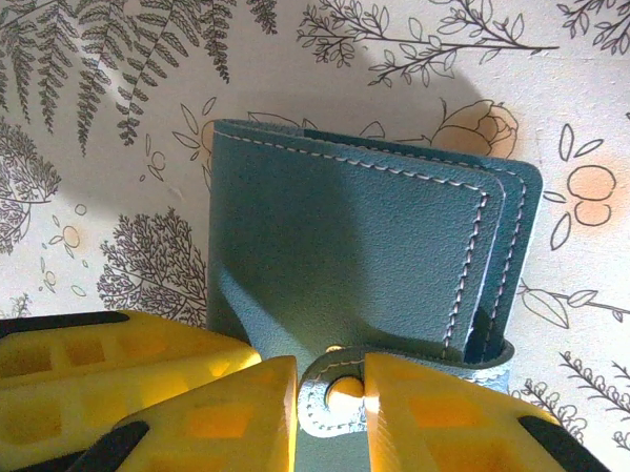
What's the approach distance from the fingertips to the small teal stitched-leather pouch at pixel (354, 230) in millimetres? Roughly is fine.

10 millimetres

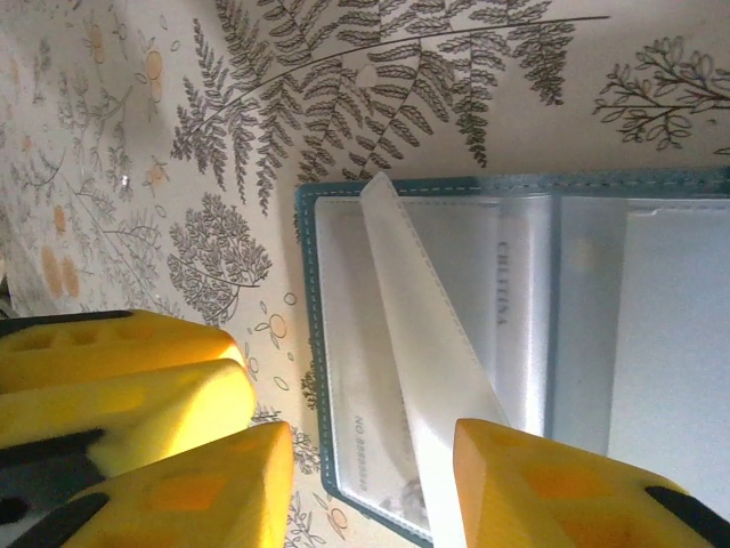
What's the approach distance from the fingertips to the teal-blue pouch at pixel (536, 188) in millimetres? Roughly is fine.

17 millimetres

